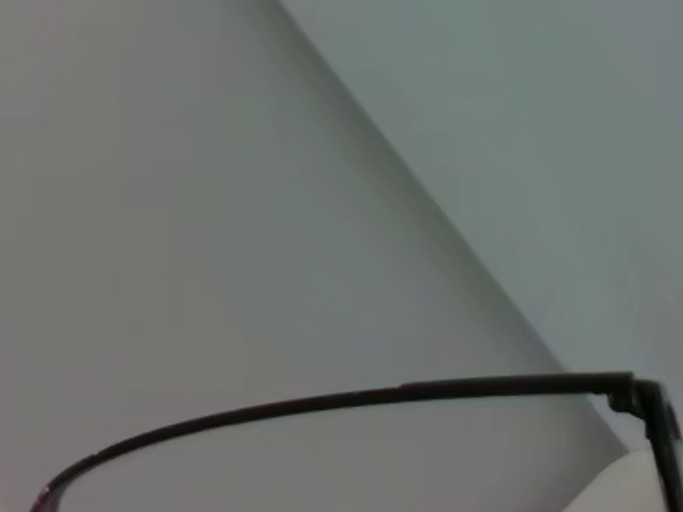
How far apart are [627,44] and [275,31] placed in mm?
296

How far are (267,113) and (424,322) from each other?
0.610ft

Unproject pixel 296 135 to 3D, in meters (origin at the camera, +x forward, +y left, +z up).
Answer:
(0.776, 0.031, 0.085)

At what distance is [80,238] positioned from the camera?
719 millimetres

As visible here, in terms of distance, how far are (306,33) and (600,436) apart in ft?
1.215

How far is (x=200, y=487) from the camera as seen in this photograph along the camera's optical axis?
72.6cm

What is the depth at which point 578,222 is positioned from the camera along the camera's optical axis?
71.2 cm

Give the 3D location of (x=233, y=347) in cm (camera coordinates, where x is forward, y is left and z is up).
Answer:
(74.3, 7.1, -6.0)

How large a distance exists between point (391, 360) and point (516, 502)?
5.42 inches

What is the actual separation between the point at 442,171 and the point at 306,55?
0.129 meters

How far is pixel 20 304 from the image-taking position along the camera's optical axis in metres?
0.703

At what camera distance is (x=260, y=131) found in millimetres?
766

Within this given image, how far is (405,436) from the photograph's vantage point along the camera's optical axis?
775 millimetres

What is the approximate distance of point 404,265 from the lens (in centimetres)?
79.3

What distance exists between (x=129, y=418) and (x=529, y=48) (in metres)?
0.340

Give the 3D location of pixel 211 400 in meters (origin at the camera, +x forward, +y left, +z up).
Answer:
(0.734, 0.084, -0.094)

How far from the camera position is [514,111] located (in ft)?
2.256

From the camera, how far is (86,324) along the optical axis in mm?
714
